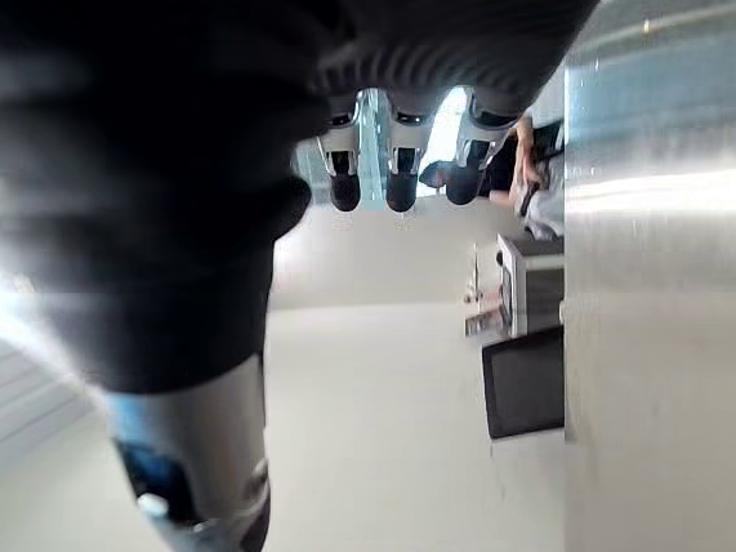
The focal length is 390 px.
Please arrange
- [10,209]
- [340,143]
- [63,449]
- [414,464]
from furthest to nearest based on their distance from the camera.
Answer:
[63,449], [414,464], [340,143], [10,209]

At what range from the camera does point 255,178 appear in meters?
0.05

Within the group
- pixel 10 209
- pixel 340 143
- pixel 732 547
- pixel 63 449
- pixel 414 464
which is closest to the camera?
pixel 10 209

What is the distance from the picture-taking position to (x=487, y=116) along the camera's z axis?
122 mm

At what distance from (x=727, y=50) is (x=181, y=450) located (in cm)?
31.6

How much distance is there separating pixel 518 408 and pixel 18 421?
158.8 cm

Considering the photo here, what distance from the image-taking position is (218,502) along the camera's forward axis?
71 millimetres

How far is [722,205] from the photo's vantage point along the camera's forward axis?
0.786 ft

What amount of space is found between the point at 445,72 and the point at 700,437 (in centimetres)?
31.7

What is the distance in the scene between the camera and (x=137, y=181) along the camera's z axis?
45mm

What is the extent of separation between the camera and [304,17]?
0.05m

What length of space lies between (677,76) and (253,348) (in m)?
0.34

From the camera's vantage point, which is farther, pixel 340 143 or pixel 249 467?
pixel 340 143

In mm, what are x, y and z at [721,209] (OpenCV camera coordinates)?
(205, -38, 241)

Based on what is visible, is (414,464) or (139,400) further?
(414,464)

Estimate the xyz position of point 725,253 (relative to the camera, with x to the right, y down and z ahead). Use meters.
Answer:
(0.206, -0.013, 0.239)

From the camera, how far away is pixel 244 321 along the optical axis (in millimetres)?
62

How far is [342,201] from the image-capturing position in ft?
0.63

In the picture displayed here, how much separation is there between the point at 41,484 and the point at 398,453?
108.8 centimetres

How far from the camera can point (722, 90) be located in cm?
23.0

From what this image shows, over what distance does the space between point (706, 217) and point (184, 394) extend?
31.2 cm

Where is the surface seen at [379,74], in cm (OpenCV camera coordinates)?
(0.2, -3.7, 7.3)

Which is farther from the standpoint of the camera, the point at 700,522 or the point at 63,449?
the point at 63,449
